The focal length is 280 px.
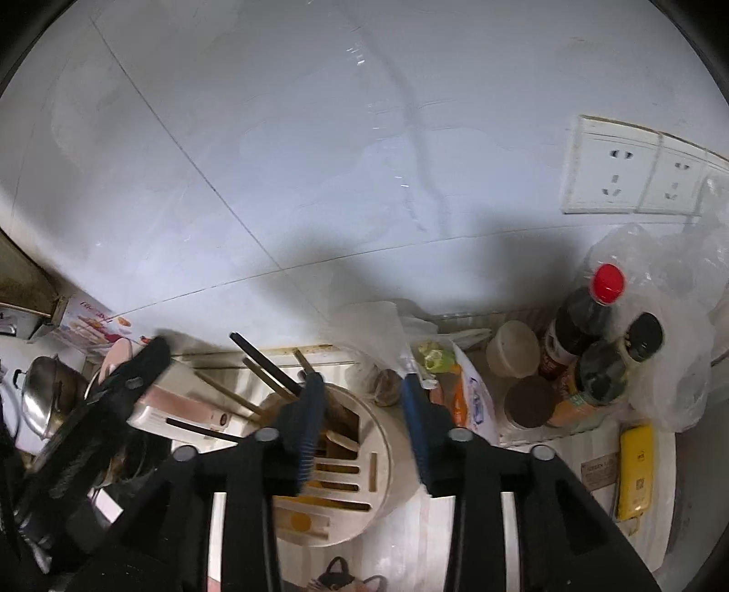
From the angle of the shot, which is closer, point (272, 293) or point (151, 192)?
point (151, 192)

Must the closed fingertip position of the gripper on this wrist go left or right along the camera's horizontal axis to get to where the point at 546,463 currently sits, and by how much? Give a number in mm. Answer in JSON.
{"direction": "right", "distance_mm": 51}

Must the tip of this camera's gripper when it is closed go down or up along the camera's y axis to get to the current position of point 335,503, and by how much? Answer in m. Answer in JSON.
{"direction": "down", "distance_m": 0.118}

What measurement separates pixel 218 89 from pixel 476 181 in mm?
190

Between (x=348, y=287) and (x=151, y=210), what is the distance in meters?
0.225

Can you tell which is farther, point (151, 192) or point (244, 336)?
point (244, 336)

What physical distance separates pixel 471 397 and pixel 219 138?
286mm

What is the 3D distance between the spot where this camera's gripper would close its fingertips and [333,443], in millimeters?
104

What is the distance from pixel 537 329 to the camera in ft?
1.115

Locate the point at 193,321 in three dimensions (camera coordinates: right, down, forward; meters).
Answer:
(-0.275, 0.026, 0.397)

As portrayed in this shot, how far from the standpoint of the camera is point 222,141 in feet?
0.518

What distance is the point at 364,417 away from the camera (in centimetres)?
20.9

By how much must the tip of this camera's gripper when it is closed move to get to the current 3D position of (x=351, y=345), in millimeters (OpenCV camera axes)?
(-16, 7, 173)

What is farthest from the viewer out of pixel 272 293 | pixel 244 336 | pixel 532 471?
pixel 244 336

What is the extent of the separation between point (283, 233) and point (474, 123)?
0.179m

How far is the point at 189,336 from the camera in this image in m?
0.453

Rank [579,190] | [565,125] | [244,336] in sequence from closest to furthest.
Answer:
[565,125], [579,190], [244,336]

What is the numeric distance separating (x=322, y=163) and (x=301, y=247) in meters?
0.093

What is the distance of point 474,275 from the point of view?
11.05 inches

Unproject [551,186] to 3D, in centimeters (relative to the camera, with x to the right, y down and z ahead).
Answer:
(14.6, -9.3, 17.5)

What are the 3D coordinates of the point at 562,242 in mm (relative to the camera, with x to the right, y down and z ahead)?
(192, -61, 225)

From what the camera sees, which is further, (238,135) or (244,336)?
(244,336)

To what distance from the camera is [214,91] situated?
124mm

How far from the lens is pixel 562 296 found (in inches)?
11.84

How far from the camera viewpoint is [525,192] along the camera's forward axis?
0.609 ft

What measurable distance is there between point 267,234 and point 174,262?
0.449 ft

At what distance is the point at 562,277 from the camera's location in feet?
0.885
